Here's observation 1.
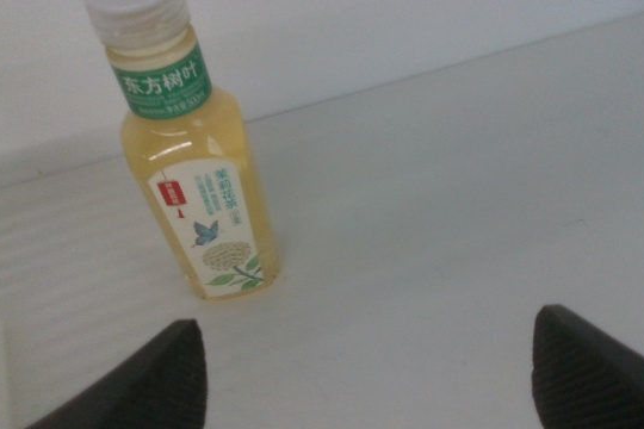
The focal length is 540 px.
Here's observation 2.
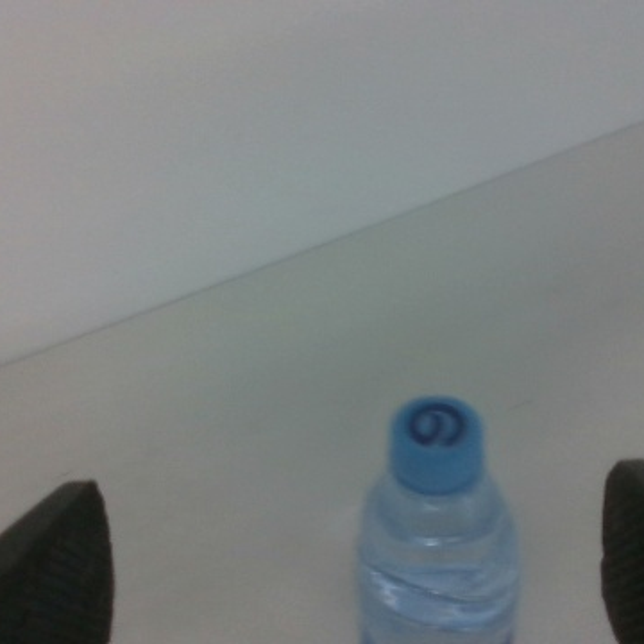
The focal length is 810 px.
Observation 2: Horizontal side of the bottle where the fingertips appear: left
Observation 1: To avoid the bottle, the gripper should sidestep right.
